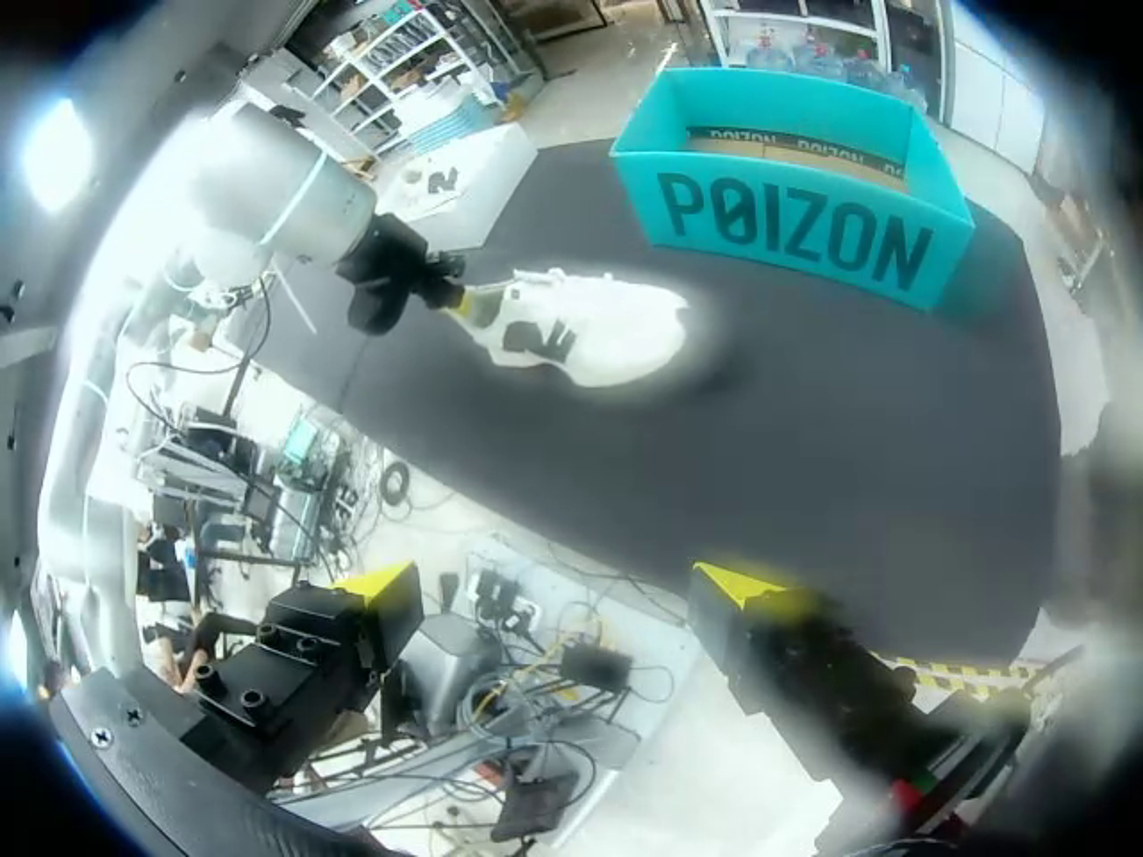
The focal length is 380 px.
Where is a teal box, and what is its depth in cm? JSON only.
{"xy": [759, 195], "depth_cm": 28.9}
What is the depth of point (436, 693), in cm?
88.5
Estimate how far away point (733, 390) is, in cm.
36.8
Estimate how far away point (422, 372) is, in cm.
58.6
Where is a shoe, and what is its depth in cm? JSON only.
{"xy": [609, 331], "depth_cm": 36.2}
